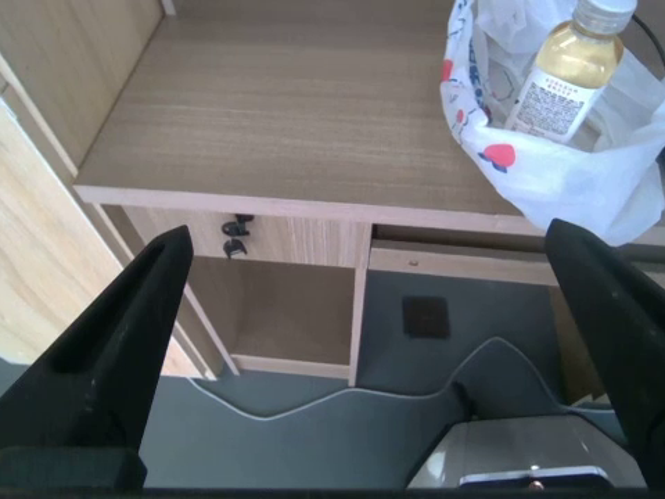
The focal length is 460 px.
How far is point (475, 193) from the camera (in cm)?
47.5
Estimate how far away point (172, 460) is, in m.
1.019
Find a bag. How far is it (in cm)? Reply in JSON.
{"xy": [583, 182], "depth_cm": 39.4}
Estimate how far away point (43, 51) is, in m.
0.431
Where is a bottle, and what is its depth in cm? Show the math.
Position in the image: (581, 53)
Endpoints: (542, 48), (606, 84)
Size in pixels = √((606 − 542)² + (84 − 48)²) = 73 px
Actual size ≈ 5.9 cm
Distance from the camera = focal length × actual size / size in pixels = 460 × 5.9 / 73 = 37.2 cm
